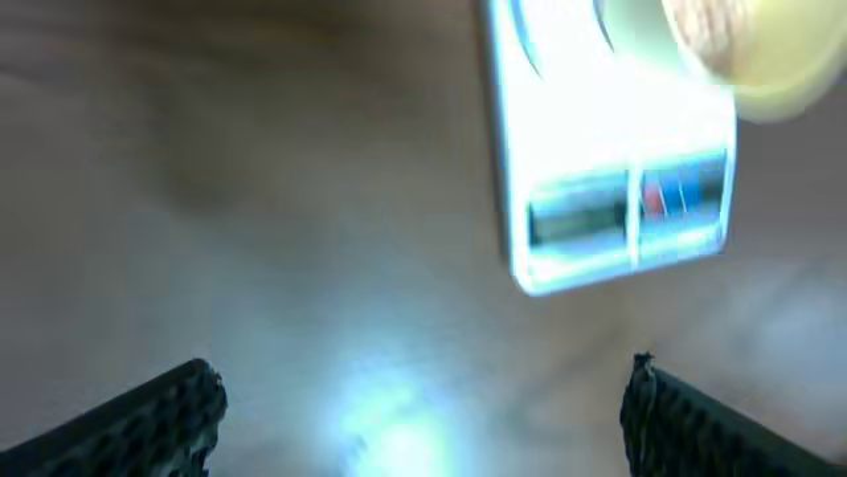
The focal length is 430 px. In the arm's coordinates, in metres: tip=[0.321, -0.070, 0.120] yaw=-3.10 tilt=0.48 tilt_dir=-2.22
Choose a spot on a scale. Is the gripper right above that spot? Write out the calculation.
Scale: pixel (616, 130)
Where the gripper would land: (342, 282)
Error right in the image ≈ 0.140 m
Error up in the image ≈ 0.081 m
Image right, in the arm's axes = (cos(yaw), sin(yaw)) = (cos(-3.10), sin(-3.10)) = (-0.999, -0.042)
Image up, in the arm's axes = (-sin(yaw), cos(yaw)) = (0.042, -0.999)
Move = error right × image right + error up × image up = 0.140 × (-0.999, -0.042) + 0.081 × (0.042, -0.999) = (-0.136, -0.087) m
New position = tip + move = (0.321, -0.070) + (-0.136, -0.087) = (0.185, -0.157) m
Length of the move = √((-0.136)² + (-0.087)²) = 0.161 m
Lined up (within 0.02 m)? 0.161 ≥ 0.02, so no
